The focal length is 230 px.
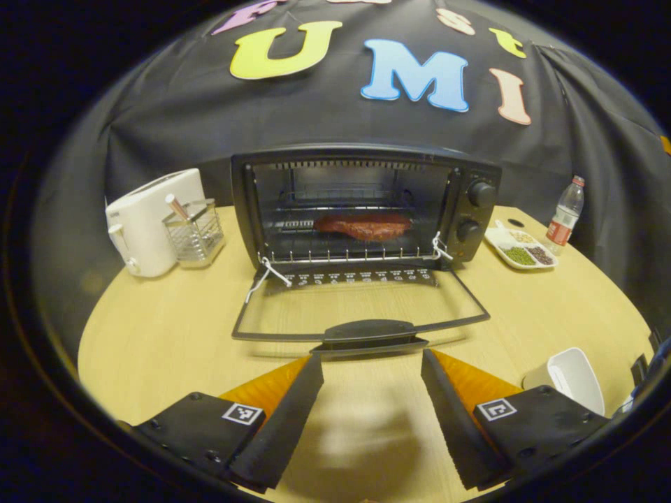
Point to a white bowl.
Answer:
(567,377)

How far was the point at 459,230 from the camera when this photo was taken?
0.299 m

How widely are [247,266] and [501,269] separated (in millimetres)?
476

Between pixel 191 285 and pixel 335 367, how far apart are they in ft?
0.955

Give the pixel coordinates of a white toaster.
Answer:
[152, 220]

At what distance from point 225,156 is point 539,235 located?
97.2 cm

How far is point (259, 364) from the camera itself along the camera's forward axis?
0.703 feet

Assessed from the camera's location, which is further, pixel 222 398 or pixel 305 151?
pixel 305 151

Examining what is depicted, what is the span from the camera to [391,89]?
1.517 ft

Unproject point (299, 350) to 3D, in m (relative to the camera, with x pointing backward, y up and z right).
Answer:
(-0.233, -0.128, -0.045)

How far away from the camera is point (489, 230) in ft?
1.440

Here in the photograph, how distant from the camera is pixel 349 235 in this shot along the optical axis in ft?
1.062

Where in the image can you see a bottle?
(564, 213)

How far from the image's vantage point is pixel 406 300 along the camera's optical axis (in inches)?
11.36

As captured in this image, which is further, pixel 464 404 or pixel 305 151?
pixel 305 151

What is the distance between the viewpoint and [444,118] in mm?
514

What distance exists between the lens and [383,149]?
0.229m

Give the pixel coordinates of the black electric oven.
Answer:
(365, 202)

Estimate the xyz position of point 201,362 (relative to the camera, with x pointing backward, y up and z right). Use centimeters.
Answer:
(-20.8, -15.1, -17.2)

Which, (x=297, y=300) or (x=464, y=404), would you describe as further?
(x=297, y=300)

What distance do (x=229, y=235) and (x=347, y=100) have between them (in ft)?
1.649

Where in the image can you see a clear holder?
(195, 230)
